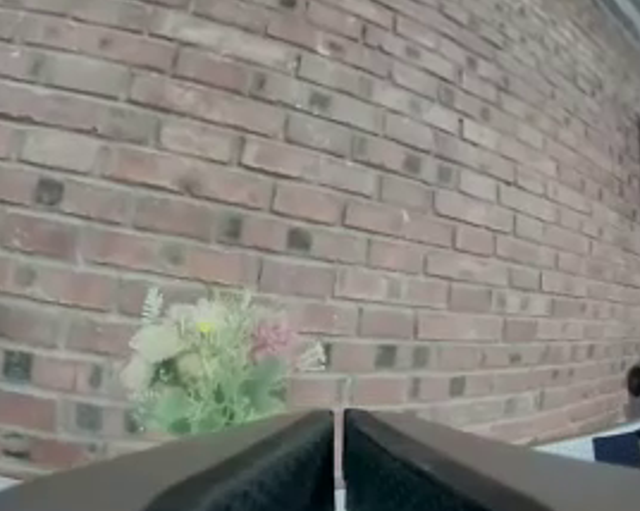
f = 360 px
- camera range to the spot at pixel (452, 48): 73.2 cm.
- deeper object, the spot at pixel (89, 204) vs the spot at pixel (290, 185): The spot at pixel (290, 185).
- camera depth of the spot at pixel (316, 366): 58.1 cm.
